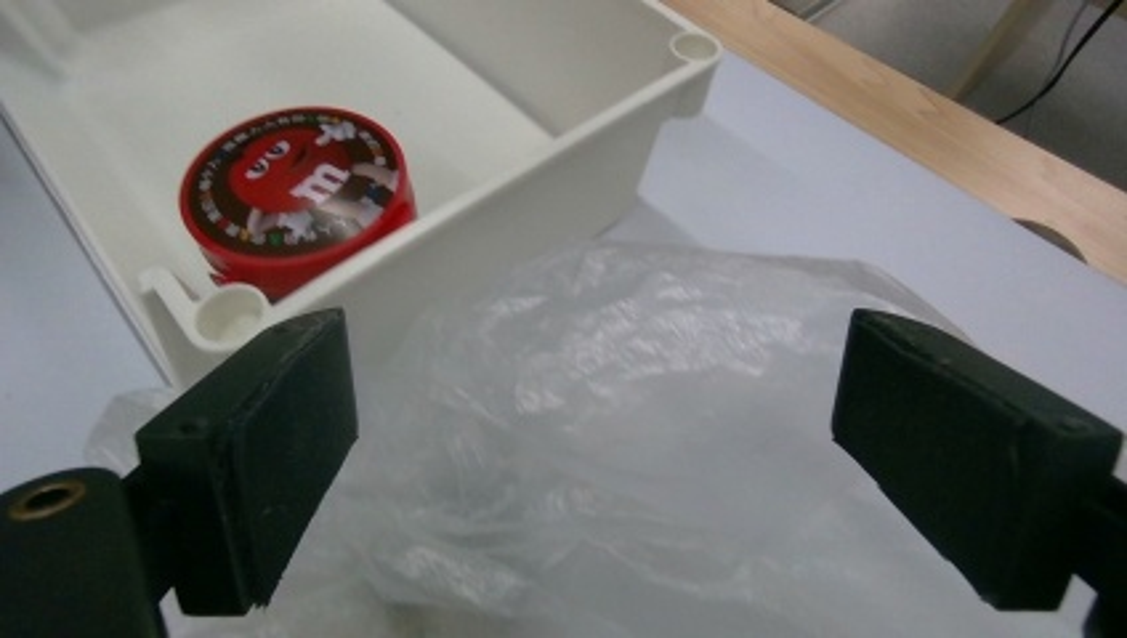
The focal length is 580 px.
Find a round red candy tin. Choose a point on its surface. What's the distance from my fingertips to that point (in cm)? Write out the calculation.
Where the fingertips would meet: at (608, 352), depth ≈ 11.2 cm
Round red candy tin: at (296, 190), depth ≈ 16.5 cm
Ahead = object depth − fingertip depth = 16.5 − 11.2 = 5.3 cm
Right of the fingertips ≈ -8.5 cm
Down from the fingertips ≈ -4.3 cm
Straight-line distance = √(ahead² + right² + down²) = √(5.3² + (-8.5)² + (-4.3)²) = 10.9 cm
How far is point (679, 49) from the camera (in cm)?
21.2
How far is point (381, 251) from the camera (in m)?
0.151
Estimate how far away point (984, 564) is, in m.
0.070
